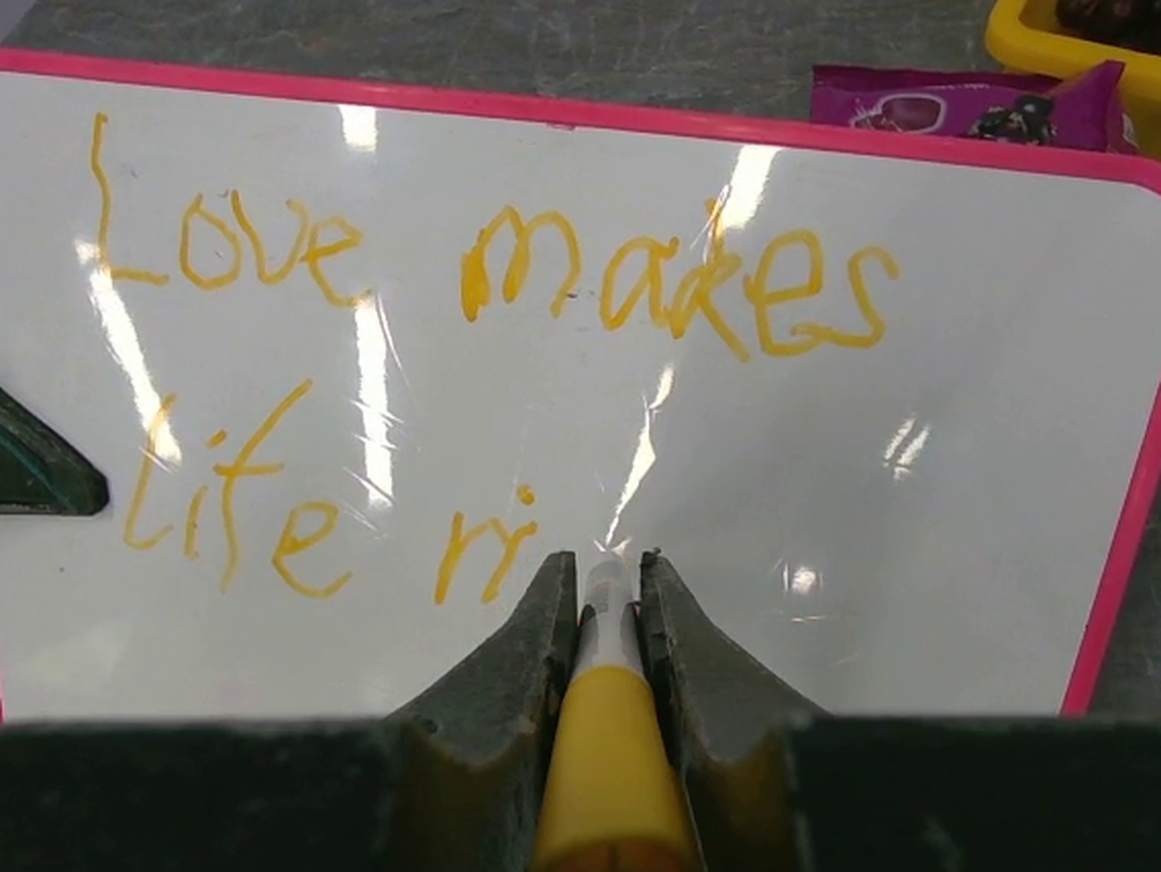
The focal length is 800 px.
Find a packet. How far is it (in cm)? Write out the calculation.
Position in the image: (1013, 109)
Opposite edges: (811, 107), (1123, 107)
Size in the image = 1123 - 811 = 312 px
Physical size ~ 12.2 cm
Distance from the camera = focal length * physical size / size in the image = 800 * 12.2 / 312 = 31.3 cm
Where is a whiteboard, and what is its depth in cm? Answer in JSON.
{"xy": [890, 466], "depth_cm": 20.9}
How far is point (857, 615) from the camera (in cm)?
22.0
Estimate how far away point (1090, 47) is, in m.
0.329
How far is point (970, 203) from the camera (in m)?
0.191
